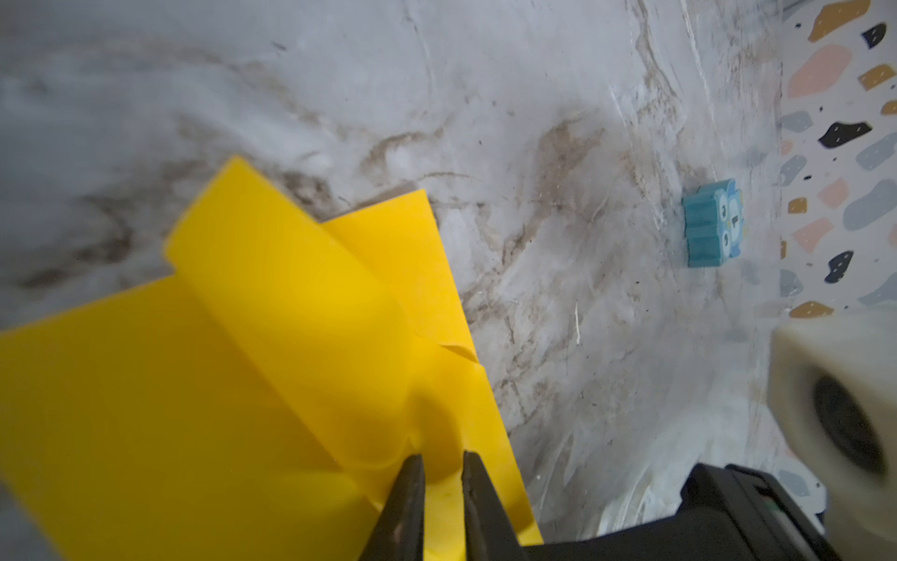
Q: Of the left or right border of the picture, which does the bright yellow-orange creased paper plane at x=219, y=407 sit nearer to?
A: left
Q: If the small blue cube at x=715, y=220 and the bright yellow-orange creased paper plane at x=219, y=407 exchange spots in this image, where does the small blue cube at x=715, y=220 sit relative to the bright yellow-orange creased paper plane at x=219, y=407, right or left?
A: left
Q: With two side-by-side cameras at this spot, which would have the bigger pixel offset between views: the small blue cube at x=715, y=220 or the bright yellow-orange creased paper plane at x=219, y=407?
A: the bright yellow-orange creased paper plane
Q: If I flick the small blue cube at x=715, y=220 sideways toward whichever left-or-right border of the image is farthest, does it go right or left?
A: left
